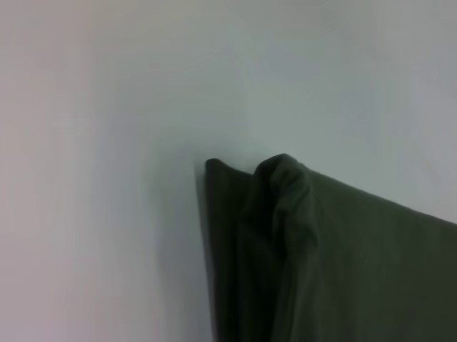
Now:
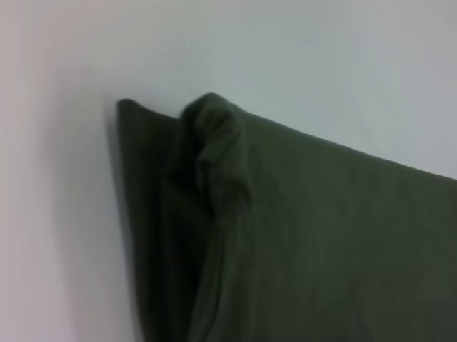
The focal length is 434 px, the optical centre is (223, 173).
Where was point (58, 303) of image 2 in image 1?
[163, 317]
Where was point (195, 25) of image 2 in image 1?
[263, 94]
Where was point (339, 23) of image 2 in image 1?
[386, 88]
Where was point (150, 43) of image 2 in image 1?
[228, 111]
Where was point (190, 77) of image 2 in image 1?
[259, 138]
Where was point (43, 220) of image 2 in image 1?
[153, 251]
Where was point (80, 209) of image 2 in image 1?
[178, 243]
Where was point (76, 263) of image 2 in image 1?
[175, 286]
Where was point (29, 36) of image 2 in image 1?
[143, 107]
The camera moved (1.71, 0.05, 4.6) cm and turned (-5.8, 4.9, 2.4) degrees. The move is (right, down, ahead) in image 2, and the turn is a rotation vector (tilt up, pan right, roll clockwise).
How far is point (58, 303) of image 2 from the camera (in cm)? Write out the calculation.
In image 1: (163, 317)
Lens distortion: small
Corrected for the turn = (163, 317) rotated by (5.8, -4.9, -2.4) degrees = (132, 274)
Disparity in x = 132 − 58 = 74 px
Pixels from centre = 132 − 223 = -91 px
Depth = (focal length × move right − pixels from centre × move ahead) ÷ disparity = (434 × 1.71 − (-91) × 4.6) ÷ 74 = (742.14 − (-418.6)) ÷ 74 = 1160.74 ÷ 74 = 15.7 cm
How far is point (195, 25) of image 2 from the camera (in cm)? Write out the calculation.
In image 1: (263, 94)
Lens distortion: small
Corrected for the turn = (263, 94) rotated by (5.8, -4.9, -2.4) degrees = (222, 47)
Disparity in x = 222 − 195 = 27 px
Pixels from centre = 222 − 223 = -1 px
Depth = (focal length × move right − pixels from centre × move ahead) ÷ disparity = (434 × 1.71 − (-1) × 4.6) ÷ 27 = (742.14 − (-4.6)) ÷ 27 = 746.74 ÷ 27 = 27.7 cm
